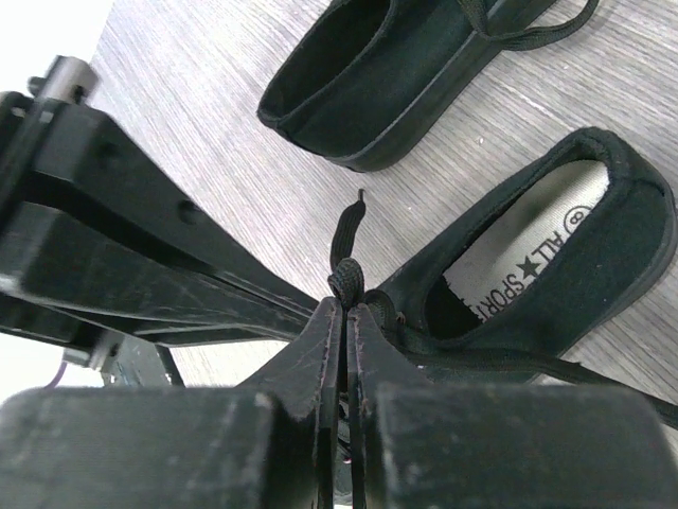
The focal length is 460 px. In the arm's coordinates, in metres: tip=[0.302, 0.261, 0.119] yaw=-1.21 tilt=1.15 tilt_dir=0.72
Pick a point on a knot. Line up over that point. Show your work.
Knot: at (346, 278)
Spot straight below the gripper: (406, 310)
Gap right in the picture: about 0.012 m (measured parallel to the ground, though from here the point appears left of the landing spot)
Gap up in the picture: about 0.008 m
Picture right, in the arm's axes = (cos(yaw), sin(yaw)) = (cos(-1.21), sin(-1.21)) = (0.353, -0.936)
Picture up, in the arm's axes = (-sin(yaw), cos(yaw)) = (0.936, 0.353)
Move = gap right * picture right + gap up * picture up = 0.012 * (0.353, -0.936) + 0.008 * (0.936, 0.353) = (0.012, -0.008) m
New position = tip + move = (0.302, 0.261) + (0.012, -0.008) = (0.314, 0.253) m
Length of the move = sqrt(0.012^2 + (-0.008)^2) = 0.014 m
Lined up before moving (within 0.02 m)? 0.014 < 0.02, so yes
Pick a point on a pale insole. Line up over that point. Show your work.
Pale insole: at (502, 262)
Spot straight below the gripper: (406, 310)
Gap right in the picture: about 0.022 m
Gap up in the picture: about 0.022 m
Picture right, in the arm's axes = (cos(yaw), sin(yaw)) = (cos(-1.21), sin(-1.21)) = (0.353, -0.936)
Picture up, in the arm's axes = (-sin(yaw), cos(yaw)) = (0.936, 0.353)
Move = gap right * picture right + gap up * picture up = 0.022 * (0.353, -0.936) + 0.022 * (0.936, 0.353) = (0.028, -0.013) m
New position = tip + move = (0.302, 0.261) + (0.028, -0.013) = (0.330, 0.248) m
Length of the move = sqrt(0.028^2 + (-0.013)^2) = 0.031 m
Lined up before moving (within 0.02 m)? 0.031 >= 0.02, so no
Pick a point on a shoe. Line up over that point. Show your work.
Shoe: at (387, 57)
Spot straight below the gripper: (406, 310)
Gap right in the picture: about -0.018 m
Gap up in the picture: about 0.121 m
Picture right, in the arm's axes = (cos(yaw), sin(yaw)) = (cos(-1.21), sin(-1.21)) = (0.353, -0.936)
Picture up, in the arm's axes = (-sin(yaw), cos(yaw)) = (0.936, 0.353)
Move = gap right * picture right + gap up * picture up = -0.018 * (0.353, -0.936) + 0.121 * (0.936, 0.353) = (0.107, 0.060) m
New position = tip + move = (0.302, 0.261) + (0.107, 0.060) = (0.409, 0.321) m
Length of the move = sqrt(0.107^2 + 0.060^2) = 0.123 m
Lined up before moving (within 0.02 m)? 0.123 >= 0.02, so no
